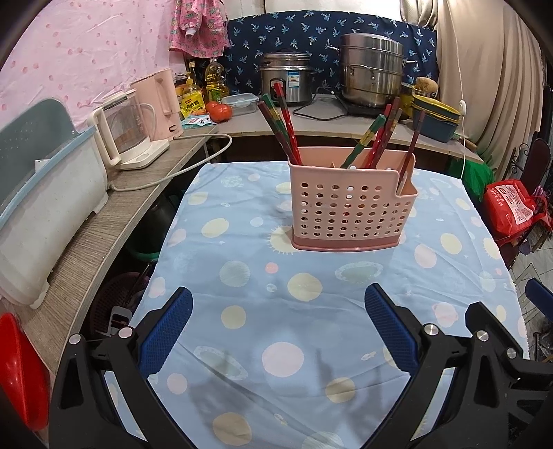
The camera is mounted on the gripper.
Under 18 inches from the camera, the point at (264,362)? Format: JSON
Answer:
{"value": true}
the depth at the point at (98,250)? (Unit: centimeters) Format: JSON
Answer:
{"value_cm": 27.6}
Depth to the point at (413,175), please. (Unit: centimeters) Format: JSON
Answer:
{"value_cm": 47.2}
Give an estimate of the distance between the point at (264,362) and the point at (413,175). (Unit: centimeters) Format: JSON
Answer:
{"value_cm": 54.3}
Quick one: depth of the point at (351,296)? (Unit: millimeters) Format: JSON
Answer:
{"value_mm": 269}
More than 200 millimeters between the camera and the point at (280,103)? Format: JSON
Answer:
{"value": true}
